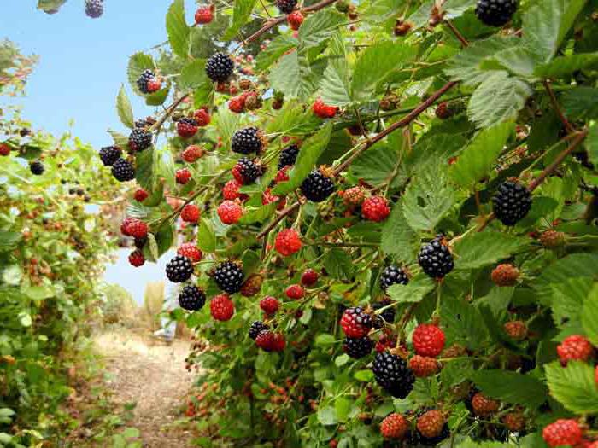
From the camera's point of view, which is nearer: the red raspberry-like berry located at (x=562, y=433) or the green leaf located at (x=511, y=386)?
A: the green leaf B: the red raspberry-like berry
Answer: B
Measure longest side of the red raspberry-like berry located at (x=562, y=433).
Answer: 0.7 inches
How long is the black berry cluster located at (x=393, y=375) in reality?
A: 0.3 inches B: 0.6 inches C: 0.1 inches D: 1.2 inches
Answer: D
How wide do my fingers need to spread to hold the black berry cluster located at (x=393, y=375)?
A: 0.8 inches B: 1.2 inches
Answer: A
